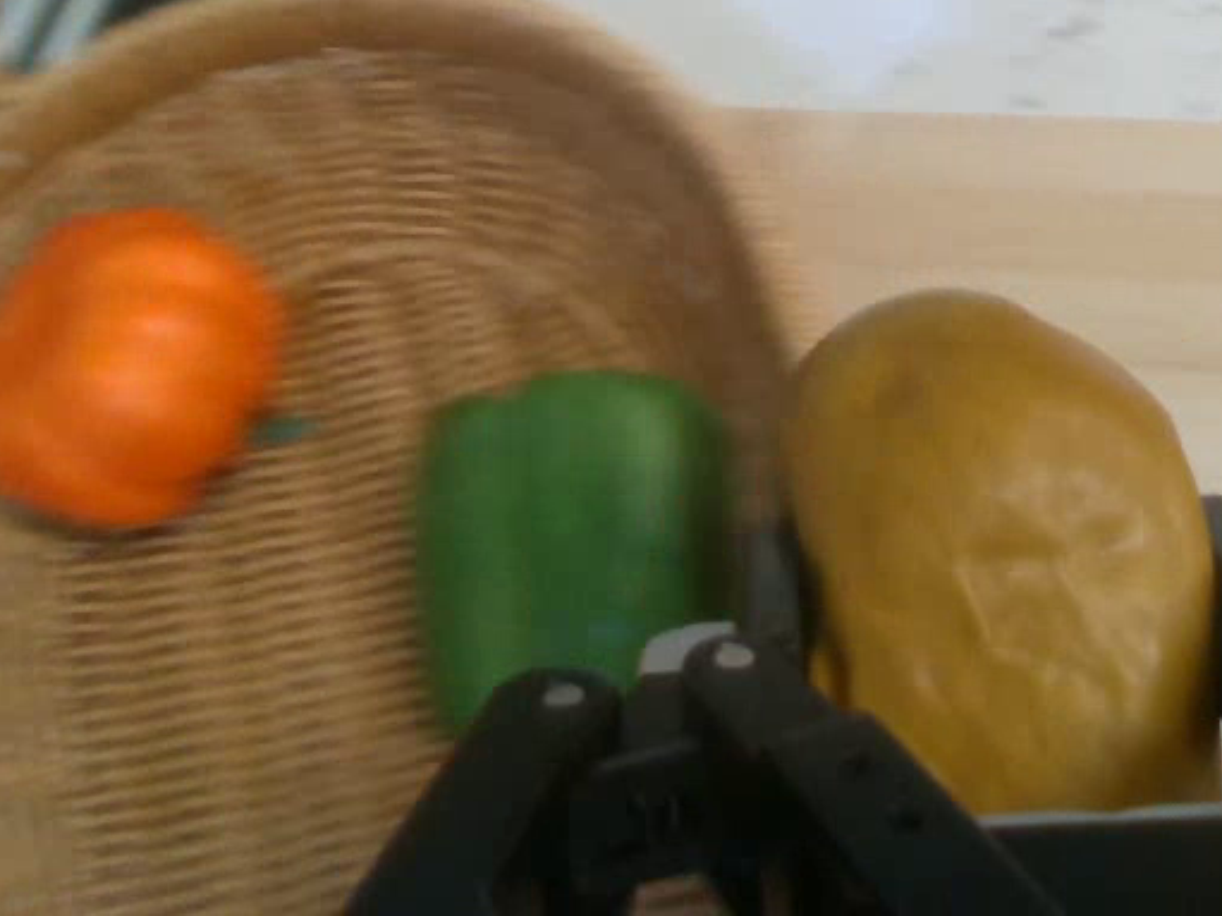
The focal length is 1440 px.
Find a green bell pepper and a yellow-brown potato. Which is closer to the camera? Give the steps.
Green bell pepper: at (572, 522), depth ~ 30.6 cm
Yellow-brown potato: at (1003, 544), depth ~ 15.5 cm
Depths: 15.5 < 30.6
Answer: yellow-brown potato
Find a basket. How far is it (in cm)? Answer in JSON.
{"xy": [319, 776], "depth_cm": 35.4}
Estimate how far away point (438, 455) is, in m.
0.321
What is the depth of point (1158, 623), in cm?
15.4
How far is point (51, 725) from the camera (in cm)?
36.8
